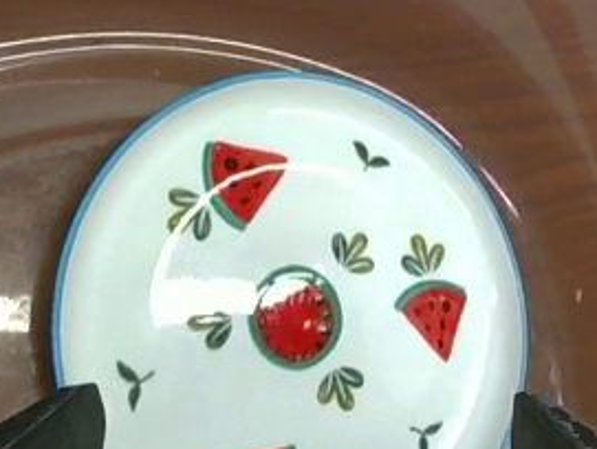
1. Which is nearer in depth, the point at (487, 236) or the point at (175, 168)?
point at (175, 168)
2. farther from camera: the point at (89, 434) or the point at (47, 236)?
point at (47, 236)
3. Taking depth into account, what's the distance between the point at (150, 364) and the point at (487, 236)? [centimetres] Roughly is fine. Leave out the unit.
16
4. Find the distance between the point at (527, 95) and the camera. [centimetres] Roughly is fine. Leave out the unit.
44
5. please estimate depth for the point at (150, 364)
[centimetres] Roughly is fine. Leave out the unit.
32
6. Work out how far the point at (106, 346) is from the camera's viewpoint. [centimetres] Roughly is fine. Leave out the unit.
31
